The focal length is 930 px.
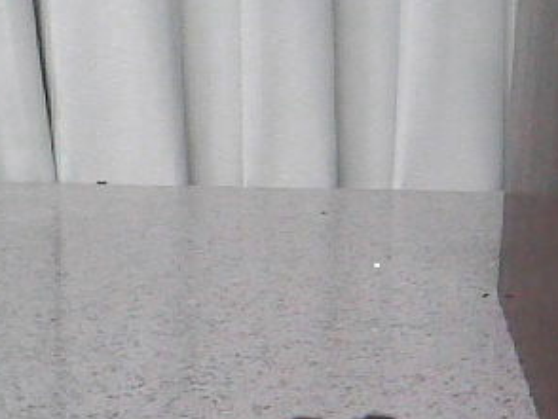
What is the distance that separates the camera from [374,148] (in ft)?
2.44

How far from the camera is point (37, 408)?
1.291 feet

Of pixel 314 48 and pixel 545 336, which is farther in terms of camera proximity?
pixel 314 48

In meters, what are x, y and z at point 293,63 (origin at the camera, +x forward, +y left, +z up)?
(0.719, -0.011, 0.112)

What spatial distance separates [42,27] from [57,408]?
42.8 cm

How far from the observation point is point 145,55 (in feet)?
2.40

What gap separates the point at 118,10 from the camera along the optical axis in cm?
72.1

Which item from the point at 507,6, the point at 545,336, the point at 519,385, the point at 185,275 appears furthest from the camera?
the point at 507,6

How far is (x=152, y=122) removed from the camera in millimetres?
747

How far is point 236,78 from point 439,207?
18.8 centimetres

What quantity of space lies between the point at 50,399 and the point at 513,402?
195 mm

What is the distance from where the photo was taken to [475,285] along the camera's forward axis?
21.02 inches

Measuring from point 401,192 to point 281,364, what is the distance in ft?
1.10

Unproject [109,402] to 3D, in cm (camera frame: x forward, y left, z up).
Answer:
(39.8, 7.1, -8.1)

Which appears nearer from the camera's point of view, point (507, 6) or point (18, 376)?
point (18, 376)

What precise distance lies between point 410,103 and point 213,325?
0.32 m

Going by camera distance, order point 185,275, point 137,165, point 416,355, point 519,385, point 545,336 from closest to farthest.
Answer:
1. point 545,336
2. point 519,385
3. point 416,355
4. point 185,275
5. point 137,165

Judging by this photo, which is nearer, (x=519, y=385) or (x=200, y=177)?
(x=519, y=385)

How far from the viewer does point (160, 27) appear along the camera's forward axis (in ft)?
2.38

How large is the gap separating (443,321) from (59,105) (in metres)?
0.40

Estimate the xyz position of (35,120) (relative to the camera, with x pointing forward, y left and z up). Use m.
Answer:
(0.760, 0.193, 0.071)

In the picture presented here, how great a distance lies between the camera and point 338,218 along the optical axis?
26.38 inches

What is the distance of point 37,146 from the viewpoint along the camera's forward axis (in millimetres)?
765
